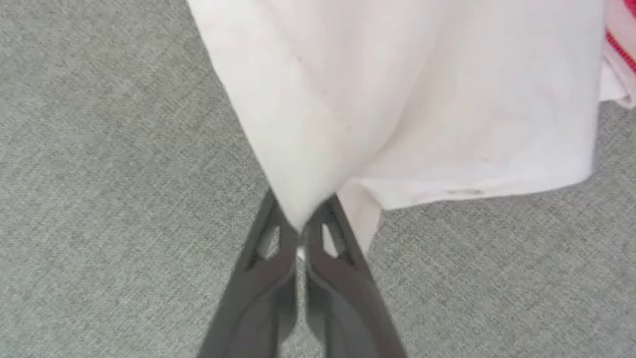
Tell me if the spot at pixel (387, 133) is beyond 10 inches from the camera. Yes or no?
no

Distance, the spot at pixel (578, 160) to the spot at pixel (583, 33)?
1.2 inches

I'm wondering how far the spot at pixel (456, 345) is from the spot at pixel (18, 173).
5.9 inches

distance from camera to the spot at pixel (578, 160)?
4.4 inches

